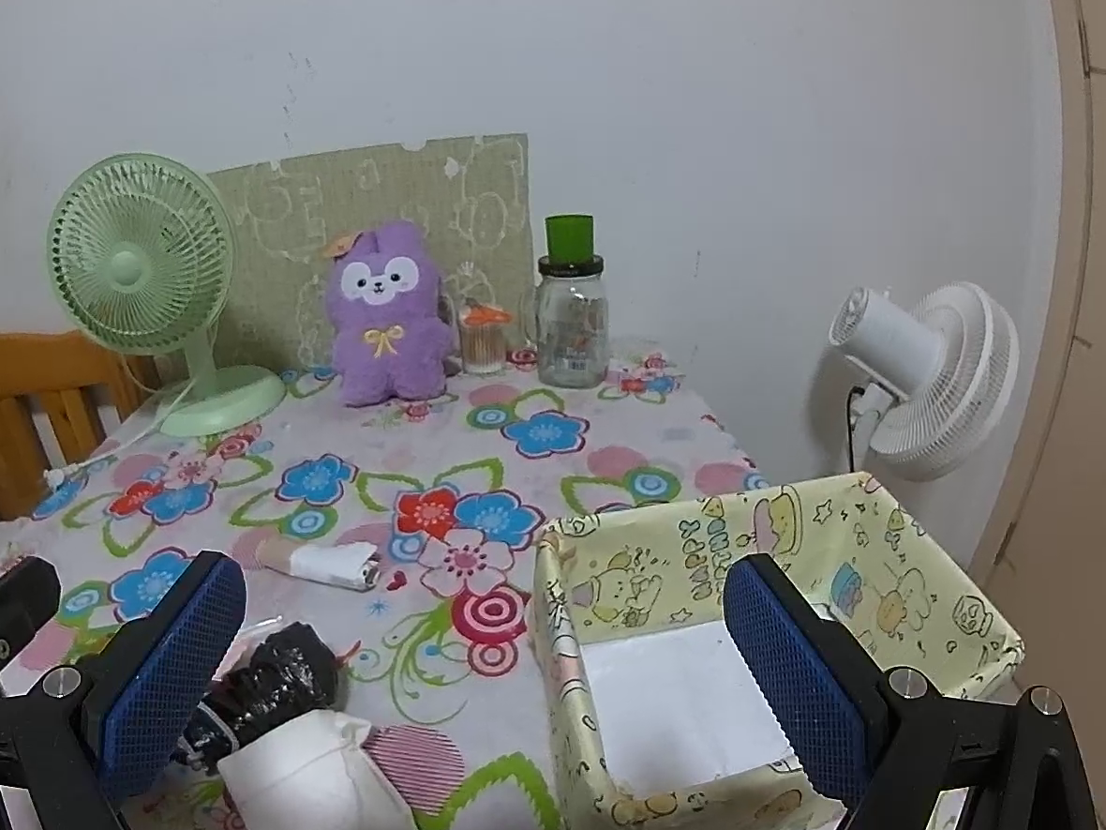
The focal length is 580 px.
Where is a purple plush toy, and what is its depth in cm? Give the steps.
Position in the image: (396, 340)
Endpoints: (331, 319), (437, 306)
Size in pixels = √((437 − 331)² + (319 − 306)²) = 107 px
Physical size ≈ 12.5 cm
Depth = focal length × physical size ÷ size in pixels = 580 × 12.5 ÷ 107 = 67.8 cm
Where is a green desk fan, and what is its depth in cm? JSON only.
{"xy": [141, 231], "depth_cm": 47.9}
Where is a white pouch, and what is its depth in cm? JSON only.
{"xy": [318, 807], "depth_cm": 20.4}
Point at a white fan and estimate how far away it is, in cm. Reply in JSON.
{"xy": [943, 362], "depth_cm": 57.9}
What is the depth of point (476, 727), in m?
0.272
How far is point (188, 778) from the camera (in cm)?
23.3
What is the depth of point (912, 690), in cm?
5.8
